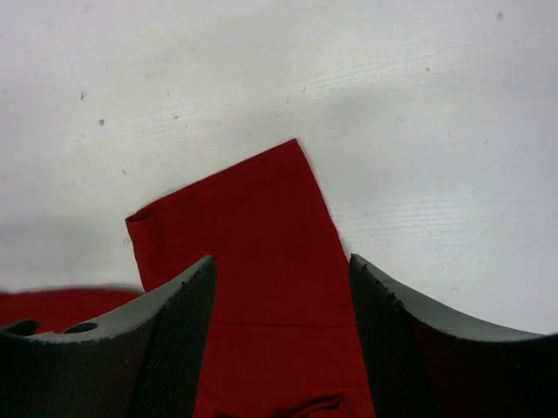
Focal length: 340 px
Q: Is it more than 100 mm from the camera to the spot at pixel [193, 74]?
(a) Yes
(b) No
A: (a)
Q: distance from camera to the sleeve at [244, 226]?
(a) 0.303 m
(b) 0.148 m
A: (a)
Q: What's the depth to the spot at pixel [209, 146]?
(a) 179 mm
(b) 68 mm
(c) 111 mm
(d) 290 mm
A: (d)
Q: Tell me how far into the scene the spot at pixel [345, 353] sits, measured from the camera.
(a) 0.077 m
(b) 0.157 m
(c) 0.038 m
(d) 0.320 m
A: (d)
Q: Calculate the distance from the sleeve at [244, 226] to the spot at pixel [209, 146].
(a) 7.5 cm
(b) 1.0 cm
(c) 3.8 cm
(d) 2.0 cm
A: (a)
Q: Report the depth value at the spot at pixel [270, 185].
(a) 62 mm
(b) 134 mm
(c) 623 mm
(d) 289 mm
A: (d)
